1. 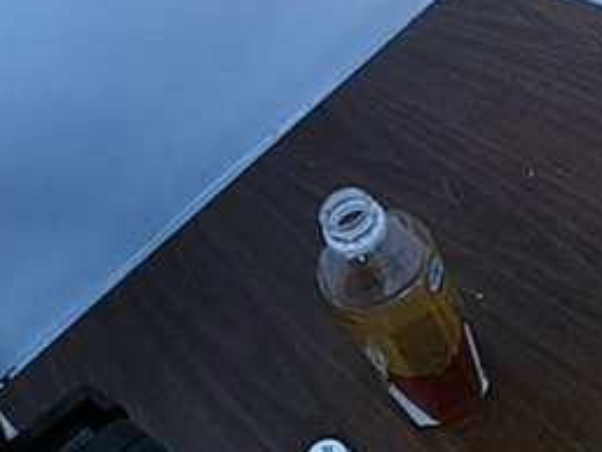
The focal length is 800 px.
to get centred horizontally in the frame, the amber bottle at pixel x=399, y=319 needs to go left.
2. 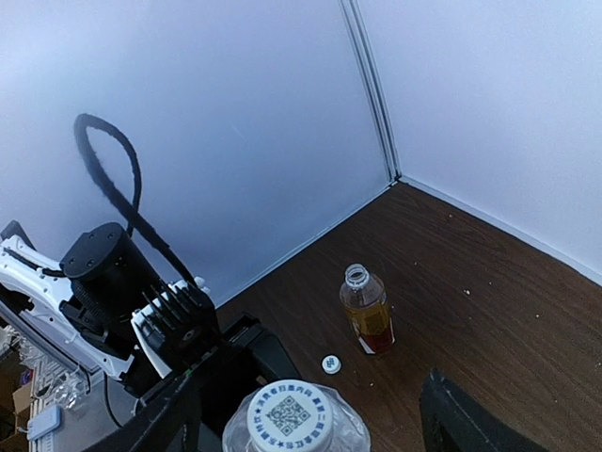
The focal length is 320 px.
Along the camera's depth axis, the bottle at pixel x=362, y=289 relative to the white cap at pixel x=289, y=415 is farther.
